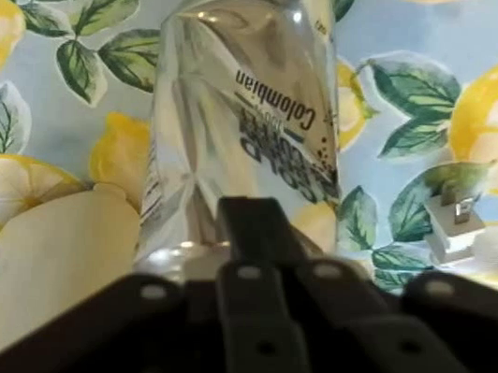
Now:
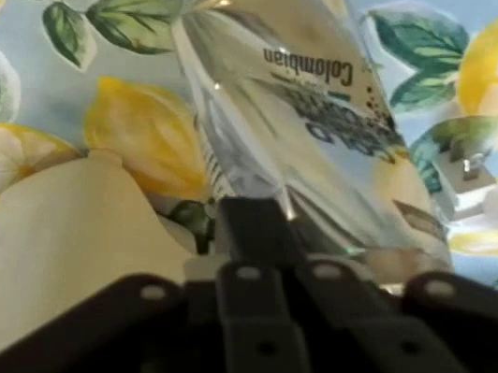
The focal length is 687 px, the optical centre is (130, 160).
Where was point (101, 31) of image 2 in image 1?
[112, 69]
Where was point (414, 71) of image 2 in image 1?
[408, 118]
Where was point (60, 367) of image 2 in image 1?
on the gripper
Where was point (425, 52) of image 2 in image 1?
[419, 101]
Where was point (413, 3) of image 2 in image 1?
[408, 54]
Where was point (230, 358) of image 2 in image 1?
on the gripper
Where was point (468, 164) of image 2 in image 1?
[459, 209]
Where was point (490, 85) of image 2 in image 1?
[480, 134]
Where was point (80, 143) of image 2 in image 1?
[85, 176]
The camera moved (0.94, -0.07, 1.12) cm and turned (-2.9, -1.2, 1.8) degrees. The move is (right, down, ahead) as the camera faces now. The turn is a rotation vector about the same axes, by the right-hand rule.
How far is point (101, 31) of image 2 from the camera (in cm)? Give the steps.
Same point in image 1: (112, 69)
Lens distortion: small
Corrected for the turn = (112, 69) rotated by (2.9, 1.2, -1.8) degrees = (123, 34)
Disparity in x = 123 - 101 = 22 px
Pixels from centre = 123 - 130 = -7 px
Depth = (focal length · move right - pixels from centre · move ahead) / disparity = (687 · 0.94 - (-7) · 1.12) / 22 = (645.78 - (-7.84)) / 22 = 653.62 / 22 = 29.7 cm
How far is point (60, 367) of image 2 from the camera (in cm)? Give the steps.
Same point in image 1: it moves with the camera, so can't triangulate
Estimated depth ≈ 10.0 cm
